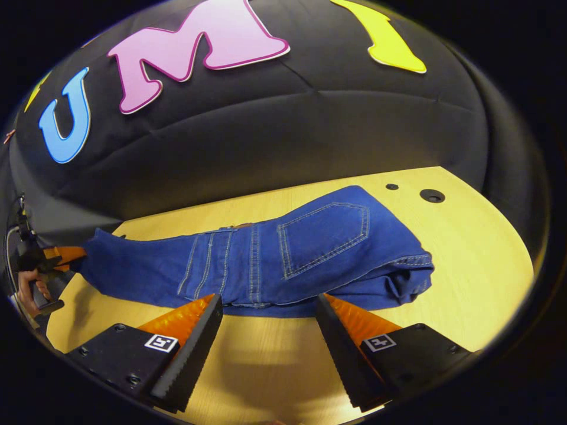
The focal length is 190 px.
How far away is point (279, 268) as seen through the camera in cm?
22.2

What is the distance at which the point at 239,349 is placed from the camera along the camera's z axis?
0.480 feet

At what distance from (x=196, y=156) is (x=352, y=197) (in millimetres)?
318

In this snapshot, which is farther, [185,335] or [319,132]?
[319,132]

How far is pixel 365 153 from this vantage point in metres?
0.370

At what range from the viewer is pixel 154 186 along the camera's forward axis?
0.389 metres

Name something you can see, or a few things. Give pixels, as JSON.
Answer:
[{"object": "yellow table", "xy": [482, 265]}]

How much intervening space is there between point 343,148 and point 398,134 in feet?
0.469

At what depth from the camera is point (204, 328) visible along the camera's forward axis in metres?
0.085

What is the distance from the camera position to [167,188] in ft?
1.314

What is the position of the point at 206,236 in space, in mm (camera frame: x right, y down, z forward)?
(-132, 48, 303)

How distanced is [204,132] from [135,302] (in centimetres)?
37.9

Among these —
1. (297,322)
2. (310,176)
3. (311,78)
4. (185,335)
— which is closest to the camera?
(185,335)

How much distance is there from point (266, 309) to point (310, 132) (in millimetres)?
344

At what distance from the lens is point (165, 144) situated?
31.6 centimetres

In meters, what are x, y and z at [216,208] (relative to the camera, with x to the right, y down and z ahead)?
(-0.162, -0.013, 0.437)

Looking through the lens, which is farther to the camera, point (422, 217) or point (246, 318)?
point (422, 217)

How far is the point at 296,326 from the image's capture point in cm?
16.6
